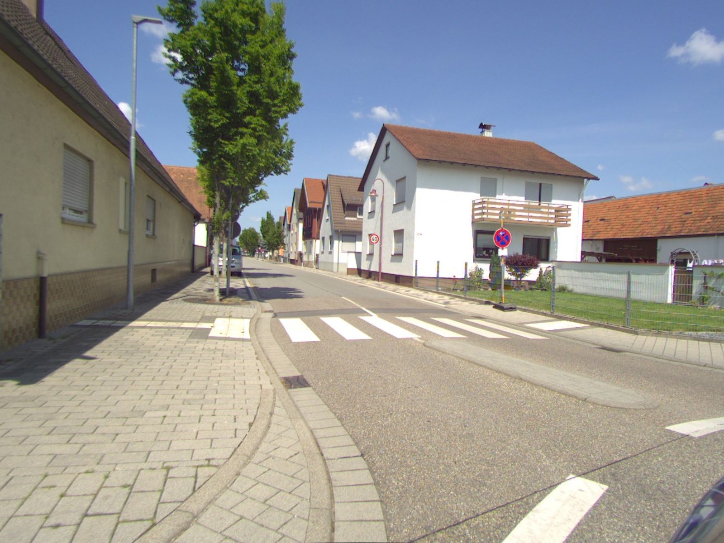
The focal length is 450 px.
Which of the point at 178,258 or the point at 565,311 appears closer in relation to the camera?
the point at 565,311

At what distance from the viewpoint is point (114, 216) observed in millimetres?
10753

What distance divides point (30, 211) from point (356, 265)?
2920 cm

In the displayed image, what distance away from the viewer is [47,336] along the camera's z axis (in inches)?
268

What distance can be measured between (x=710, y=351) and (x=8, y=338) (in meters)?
11.2

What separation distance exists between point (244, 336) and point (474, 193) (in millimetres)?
17639

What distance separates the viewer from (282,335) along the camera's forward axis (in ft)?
27.9

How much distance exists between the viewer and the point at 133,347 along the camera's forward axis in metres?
6.55

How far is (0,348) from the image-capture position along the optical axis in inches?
225

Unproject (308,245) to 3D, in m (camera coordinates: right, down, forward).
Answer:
(-6.61, -3.04, 55.97)

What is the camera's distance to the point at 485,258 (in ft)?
76.4

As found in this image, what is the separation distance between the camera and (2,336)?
565 centimetres

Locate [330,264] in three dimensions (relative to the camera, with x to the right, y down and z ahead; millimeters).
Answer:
(-2996, -674, 42522)

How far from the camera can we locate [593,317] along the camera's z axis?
38.0 feet

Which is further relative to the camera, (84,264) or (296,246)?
(296,246)

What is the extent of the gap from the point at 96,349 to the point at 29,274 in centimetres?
145

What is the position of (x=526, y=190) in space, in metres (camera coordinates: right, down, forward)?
(8.77, -4.14, 23.84)

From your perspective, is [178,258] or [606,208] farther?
[606,208]

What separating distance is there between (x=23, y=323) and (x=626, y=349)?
10.0 meters

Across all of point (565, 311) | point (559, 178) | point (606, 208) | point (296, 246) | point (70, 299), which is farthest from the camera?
point (296, 246)

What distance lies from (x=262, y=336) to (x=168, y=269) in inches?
480

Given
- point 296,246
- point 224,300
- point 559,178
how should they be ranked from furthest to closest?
point 296,246 > point 559,178 > point 224,300

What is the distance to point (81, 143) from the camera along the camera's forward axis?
844 cm
